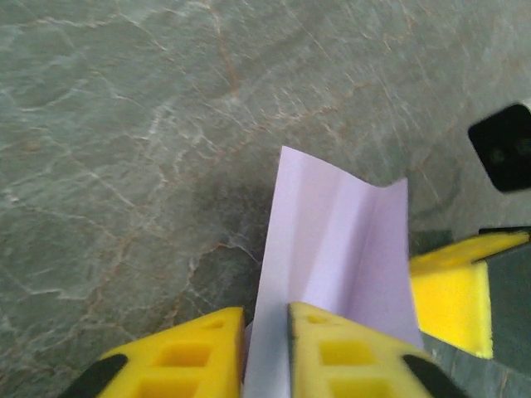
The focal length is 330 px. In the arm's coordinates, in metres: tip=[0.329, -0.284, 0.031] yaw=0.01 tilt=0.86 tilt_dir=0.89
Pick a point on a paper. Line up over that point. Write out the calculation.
Paper: at (336, 254)
Spot straight below the gripper: (252, 317)
Error right in the image ≈ 0.045 m
Error up in the image ≈ 0.019 m
Image right, in the arm's axes = (cos(yaw), sin(yaw)) = (cos(0.01), sin(0.01)) = (1.000, 0.010)
Image up, in the arm's axes = (-sin(yaw), cos(yaw)) = (-0.010, 1.000)
Move = error right × image right + error up × image up = 0.045 × (1.000, 0.010) + 0.019 × (-0.010, 1.000) = (0.045, 0.019) m
Goal = tip + move = (0.329, -0.284) + (0.045, 0.019) = (0.374, -0.265) m
Length of the move = √(0.045² + 0.019²) = 0.049 m
Lined up to begin with (within 0.02 m)? 0.049 ≥ 0.02, so no
